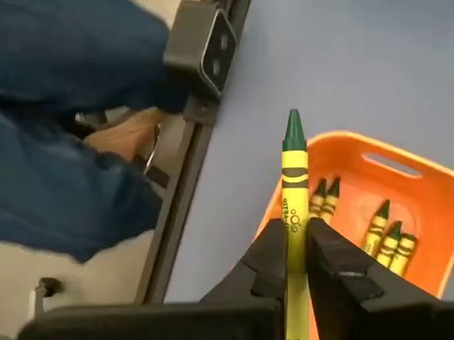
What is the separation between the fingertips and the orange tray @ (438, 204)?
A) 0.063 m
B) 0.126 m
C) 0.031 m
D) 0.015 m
B) 0.126 m
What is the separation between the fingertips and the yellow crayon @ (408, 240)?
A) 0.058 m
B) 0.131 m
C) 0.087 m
B) 0.131 m
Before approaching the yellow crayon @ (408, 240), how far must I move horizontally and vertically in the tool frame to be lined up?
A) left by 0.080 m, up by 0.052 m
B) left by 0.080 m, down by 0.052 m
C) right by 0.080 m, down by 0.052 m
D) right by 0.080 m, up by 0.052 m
C) right by 0.080 m, down by 0.052 m
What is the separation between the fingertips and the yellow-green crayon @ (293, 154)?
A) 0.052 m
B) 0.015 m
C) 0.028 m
C) 0.028 m
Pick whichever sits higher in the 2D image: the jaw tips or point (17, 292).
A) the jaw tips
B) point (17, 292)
A) the jaw tips
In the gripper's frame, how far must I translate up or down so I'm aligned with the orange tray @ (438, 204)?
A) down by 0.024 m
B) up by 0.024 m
A) down by 0.024 m
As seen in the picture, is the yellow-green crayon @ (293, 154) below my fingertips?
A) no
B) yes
A) no
